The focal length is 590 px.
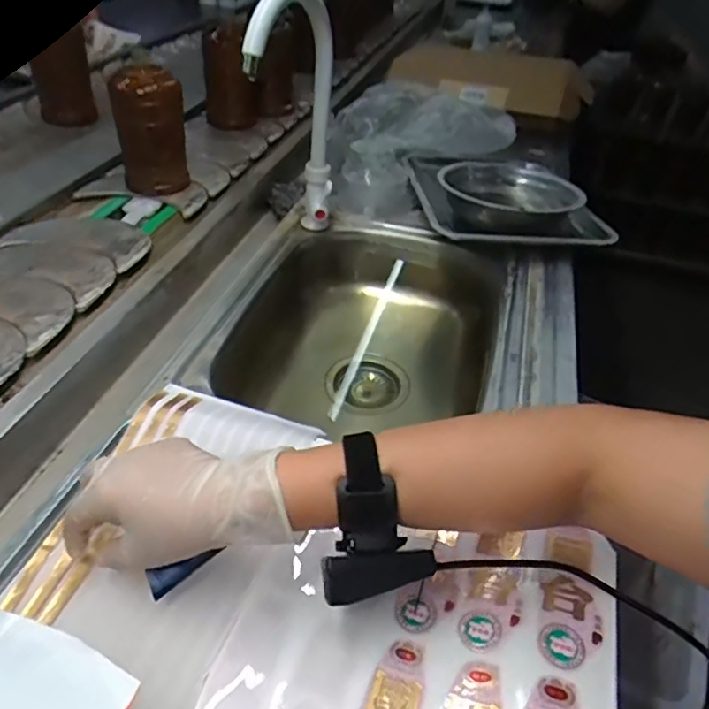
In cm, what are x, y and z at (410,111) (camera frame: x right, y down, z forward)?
(9.2, -39.7, 96.3)

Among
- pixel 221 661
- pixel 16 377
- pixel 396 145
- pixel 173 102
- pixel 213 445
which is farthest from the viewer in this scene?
pixel 396 145

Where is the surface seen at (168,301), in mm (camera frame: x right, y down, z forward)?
(-217, -61, 686)

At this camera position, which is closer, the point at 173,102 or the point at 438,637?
the point at 438,637

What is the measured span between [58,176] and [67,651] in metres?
0.72

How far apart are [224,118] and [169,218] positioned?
353mm

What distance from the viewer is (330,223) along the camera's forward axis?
2.840ft

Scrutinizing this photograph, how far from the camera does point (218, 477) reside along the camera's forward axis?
359mm

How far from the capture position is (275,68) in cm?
105.9

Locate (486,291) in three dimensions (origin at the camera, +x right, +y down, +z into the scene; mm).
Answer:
(181, -86, 804)

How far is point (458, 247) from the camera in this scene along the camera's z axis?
802 millimetres

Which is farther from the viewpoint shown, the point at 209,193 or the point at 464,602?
the point at 209,193

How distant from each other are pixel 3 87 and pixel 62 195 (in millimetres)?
544

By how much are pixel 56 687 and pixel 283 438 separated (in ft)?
0.78

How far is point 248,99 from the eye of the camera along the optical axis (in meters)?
1.03

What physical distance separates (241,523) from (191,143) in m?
0.90

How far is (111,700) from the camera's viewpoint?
0.30 m

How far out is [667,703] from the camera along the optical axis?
769 mm

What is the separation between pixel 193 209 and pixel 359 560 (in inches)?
22.57

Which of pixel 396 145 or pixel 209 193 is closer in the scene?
pixel 209 193

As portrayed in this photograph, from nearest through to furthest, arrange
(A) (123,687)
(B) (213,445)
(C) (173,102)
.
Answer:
(A) (123,687) < (B) (213,445) < (C) (173,102)

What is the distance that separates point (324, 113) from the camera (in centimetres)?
74.3

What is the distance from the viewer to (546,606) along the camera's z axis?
404 mm
